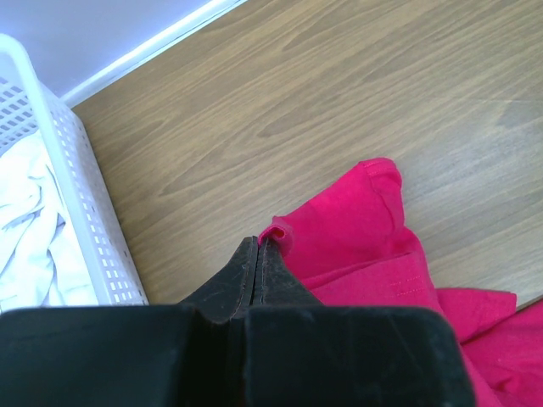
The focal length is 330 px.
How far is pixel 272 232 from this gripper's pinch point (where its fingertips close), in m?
0.013

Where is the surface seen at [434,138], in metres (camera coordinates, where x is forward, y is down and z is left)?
(0.304, -0.064, -0.148)

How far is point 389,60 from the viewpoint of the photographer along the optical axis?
0.318 metres

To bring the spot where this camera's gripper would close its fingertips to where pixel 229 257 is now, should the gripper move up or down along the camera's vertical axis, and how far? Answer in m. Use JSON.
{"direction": "down", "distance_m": 0.033}

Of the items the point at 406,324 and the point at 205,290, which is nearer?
the point at 406,324

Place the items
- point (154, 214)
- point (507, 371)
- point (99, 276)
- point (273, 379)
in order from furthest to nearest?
1. point (154, 214)
2. point (507, 371)
3. point (99, 276)
4. point (273, 379)

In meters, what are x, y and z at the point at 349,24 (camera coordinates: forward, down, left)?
(0.328, -0.183, -0.076)

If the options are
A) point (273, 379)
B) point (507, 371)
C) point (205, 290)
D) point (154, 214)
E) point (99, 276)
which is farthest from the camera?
point (154, 214)

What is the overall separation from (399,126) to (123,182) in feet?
0.960

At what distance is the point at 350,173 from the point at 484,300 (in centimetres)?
15.9

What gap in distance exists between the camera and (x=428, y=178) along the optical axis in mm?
302

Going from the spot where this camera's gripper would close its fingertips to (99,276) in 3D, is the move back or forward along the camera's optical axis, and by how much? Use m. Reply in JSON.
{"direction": "forward", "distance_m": 0.096}

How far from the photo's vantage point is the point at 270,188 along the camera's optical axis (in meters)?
0.331

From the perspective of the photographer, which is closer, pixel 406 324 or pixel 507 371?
pixel 406 324

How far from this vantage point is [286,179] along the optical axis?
32.9 centimetres

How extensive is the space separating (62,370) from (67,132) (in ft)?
1.124

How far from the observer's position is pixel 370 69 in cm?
32.0

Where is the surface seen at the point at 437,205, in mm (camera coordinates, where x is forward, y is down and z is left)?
(299, -2, -148)

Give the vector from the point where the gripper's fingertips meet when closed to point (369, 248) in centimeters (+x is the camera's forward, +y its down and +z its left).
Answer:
(14.3, 2.0, -9.0)

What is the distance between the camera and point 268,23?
13.57 inches

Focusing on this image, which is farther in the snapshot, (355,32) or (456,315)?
(355,32)

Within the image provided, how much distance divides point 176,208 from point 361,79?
0.746 ft

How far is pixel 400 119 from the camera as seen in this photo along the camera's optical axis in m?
0.311

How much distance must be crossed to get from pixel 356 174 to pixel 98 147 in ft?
0.935

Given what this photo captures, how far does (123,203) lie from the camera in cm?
36.2

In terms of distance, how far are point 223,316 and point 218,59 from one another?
341 millimetres

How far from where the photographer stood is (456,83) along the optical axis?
11.97 inches
